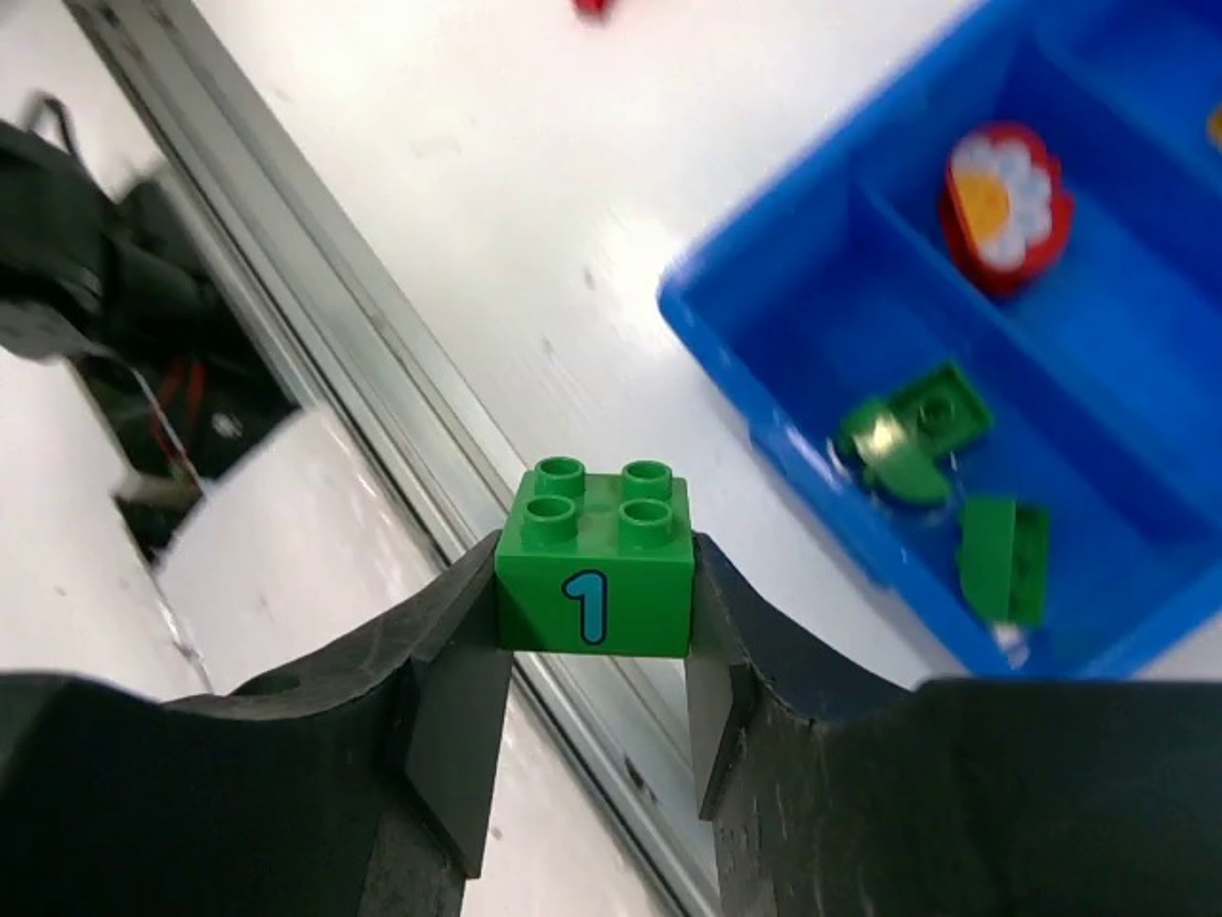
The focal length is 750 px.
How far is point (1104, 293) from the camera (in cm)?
30.9
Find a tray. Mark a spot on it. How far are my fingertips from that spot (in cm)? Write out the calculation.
Where the fingertips would meet: at (598, 549), depth ≈ 14.9 cm
Tray: at (825, 297), depth ≈ 33.9 cm
Ahead = object depth - fingertip depth = 33.9 - 14.9 = 19.0 cm
Right of the fingertips ≈ 9.6 cm
Down from the fingertips ≈ -9.0 cm
Distance = sqrt(ahead^2 + right^2 + down^2) = sqrt(19.0^2 + 9.6^2 + (-9.0)^2) = 23.1 cm
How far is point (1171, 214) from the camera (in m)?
0.282
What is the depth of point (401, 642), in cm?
8.9
